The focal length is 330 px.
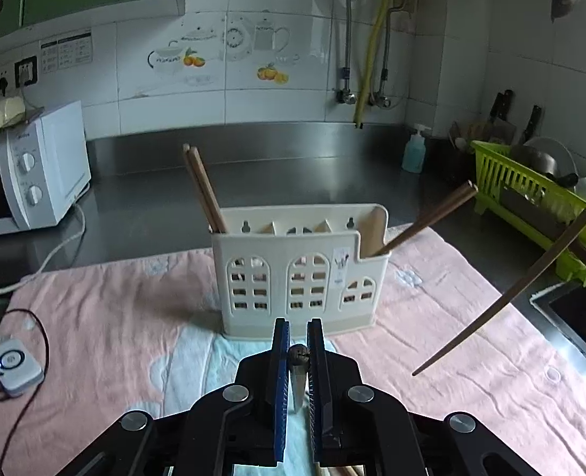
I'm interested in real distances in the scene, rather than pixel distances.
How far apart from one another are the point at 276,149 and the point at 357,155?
29.8 cm

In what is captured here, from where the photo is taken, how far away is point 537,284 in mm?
516

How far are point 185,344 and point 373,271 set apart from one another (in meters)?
0.238

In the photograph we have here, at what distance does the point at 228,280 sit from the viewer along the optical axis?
339 millimetres

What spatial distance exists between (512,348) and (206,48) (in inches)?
40.17

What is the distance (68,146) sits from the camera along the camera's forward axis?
65.9 cm

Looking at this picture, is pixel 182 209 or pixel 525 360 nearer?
pixel 525 360

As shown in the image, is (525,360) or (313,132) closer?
(525,360)

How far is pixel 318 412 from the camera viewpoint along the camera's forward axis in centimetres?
7.3

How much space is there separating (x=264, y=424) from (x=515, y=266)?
0.683 metres

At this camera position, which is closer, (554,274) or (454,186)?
(554,274)

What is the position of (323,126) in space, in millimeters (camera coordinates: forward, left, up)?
(1056, -100, 373)

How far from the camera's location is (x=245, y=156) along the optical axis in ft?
3.363

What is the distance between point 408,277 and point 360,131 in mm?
744

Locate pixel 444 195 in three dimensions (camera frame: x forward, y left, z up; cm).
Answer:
(87.7, -43.9, 12.6)

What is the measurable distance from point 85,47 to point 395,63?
1016mm

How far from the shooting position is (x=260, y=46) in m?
0.878

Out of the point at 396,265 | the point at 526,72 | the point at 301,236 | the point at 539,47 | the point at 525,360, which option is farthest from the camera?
the point at 526,72

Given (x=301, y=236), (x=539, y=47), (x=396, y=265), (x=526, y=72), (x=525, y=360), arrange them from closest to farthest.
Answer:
(x=301, y=236), (x=525, y=360), (x=396, y=265), (x=539, y=47), (x=526, y=72)

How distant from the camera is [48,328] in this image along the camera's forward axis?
0.352 meters

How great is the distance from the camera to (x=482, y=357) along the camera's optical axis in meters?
0.350

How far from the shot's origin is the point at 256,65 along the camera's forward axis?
2.976ft

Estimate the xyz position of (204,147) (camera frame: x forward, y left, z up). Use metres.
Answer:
(0.970, 0.274, 0.283)
